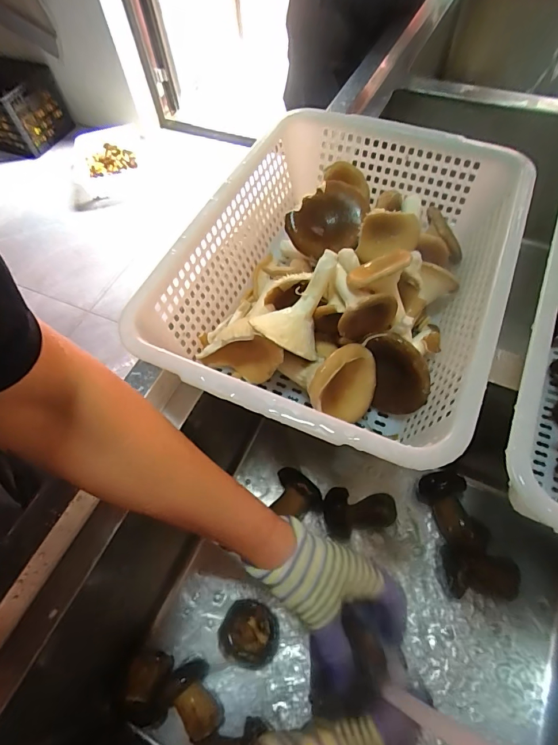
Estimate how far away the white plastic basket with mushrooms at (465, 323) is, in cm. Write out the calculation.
Endpoints: (125, 307), (482, 401)
True size ~ 39.5 cm
Size in the image = sqrt((482 - 125)**2 + (401 - 307)**2) = 369 px
Focal length ~ 400 px
Depth = focal length * true size / size in the image = 400 * 39.5 / 369 = 42.8 cm
